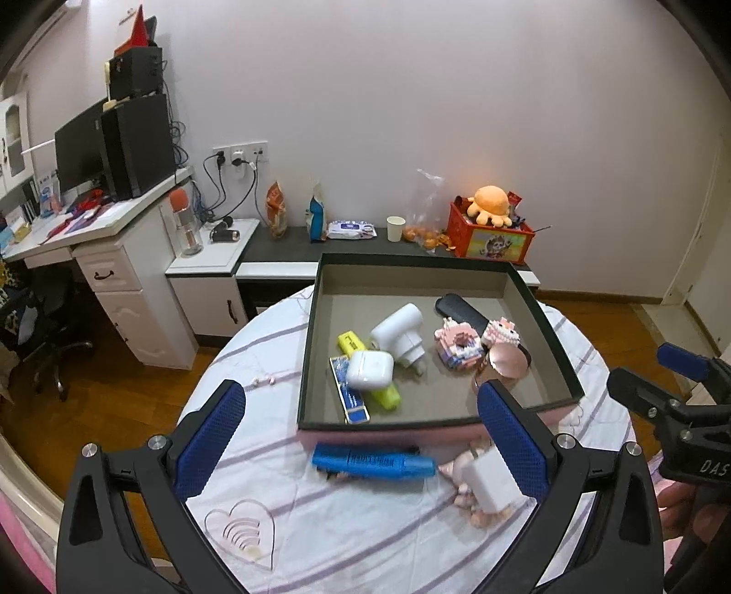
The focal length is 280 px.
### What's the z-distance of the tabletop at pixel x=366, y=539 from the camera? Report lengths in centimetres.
16.9 cm

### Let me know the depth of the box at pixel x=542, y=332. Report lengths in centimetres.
29.5 cm

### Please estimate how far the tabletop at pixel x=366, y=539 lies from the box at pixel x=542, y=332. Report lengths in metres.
0.299 m

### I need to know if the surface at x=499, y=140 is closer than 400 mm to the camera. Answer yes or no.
no

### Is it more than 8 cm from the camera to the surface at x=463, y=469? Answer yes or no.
yes

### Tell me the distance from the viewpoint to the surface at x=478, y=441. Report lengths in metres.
0.234 m

